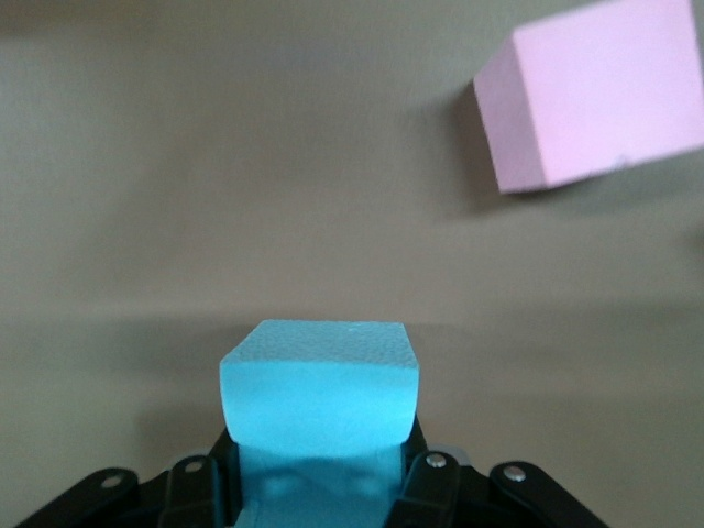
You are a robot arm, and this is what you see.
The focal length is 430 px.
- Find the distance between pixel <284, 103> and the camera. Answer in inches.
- 8.7 in
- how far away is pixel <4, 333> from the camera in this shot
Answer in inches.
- 9.7 in
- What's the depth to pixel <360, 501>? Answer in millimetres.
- 137 mm
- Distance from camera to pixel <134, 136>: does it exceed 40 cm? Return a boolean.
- False
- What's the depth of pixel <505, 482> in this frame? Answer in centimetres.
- 10.4 cm
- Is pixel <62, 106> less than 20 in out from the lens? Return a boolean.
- True
